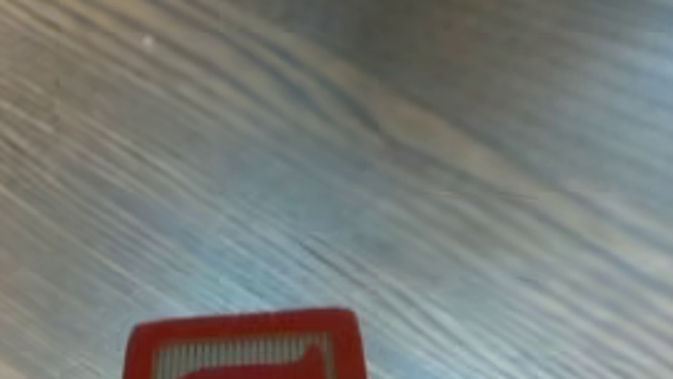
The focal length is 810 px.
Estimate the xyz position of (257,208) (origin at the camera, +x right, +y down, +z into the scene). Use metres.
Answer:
(-0.024, 0.006, 0.244)

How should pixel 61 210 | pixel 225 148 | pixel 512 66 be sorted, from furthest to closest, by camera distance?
pixel 61 210 → pixel 225 148 → pixel 512 66

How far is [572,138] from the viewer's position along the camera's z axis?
0.715 ft

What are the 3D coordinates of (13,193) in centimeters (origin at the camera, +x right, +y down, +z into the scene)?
(-10.9, 0.1, 26.2)

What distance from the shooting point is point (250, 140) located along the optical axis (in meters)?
0.24

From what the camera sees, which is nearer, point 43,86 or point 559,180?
point 559,180

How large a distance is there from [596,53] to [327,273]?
0.10m

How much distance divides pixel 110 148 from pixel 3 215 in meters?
0.05

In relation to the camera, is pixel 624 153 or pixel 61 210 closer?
pixel 624 153

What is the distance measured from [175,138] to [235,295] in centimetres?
5.3

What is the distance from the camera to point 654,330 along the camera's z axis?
23.0cm

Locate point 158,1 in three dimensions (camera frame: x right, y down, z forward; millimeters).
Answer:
(-52, -55, 229)

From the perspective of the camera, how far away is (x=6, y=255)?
27.2 cm

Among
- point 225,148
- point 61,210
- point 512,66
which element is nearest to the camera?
point 512,66

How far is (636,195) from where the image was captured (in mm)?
220

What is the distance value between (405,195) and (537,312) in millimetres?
49

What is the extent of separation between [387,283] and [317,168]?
1.56 inches

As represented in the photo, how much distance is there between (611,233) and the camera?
8.82 inches

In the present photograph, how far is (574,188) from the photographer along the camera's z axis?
0.729 feet

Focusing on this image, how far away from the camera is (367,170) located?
0.23 m

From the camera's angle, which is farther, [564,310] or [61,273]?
[61,273]

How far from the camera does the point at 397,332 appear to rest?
0.25 meters

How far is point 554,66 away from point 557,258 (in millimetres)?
52
